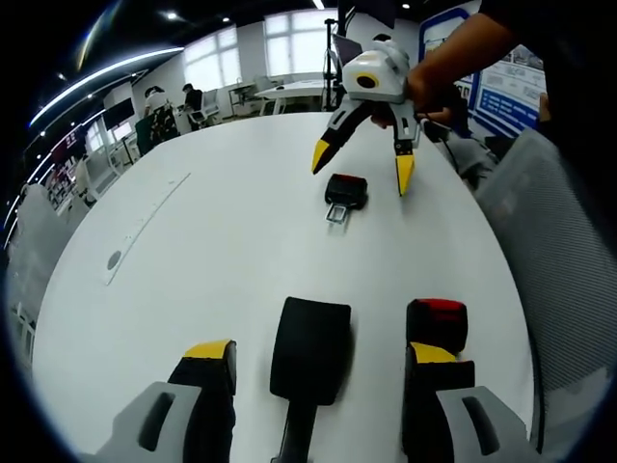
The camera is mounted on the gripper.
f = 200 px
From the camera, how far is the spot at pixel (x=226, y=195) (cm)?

29.0 cm

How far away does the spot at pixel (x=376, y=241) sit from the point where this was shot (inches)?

8.5 in

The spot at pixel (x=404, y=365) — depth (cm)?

13.3 cm

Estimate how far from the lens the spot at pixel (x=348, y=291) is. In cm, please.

18.1 cm

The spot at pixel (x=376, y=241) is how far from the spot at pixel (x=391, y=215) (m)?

0.052 m

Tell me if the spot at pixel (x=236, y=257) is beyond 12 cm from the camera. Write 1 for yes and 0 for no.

1

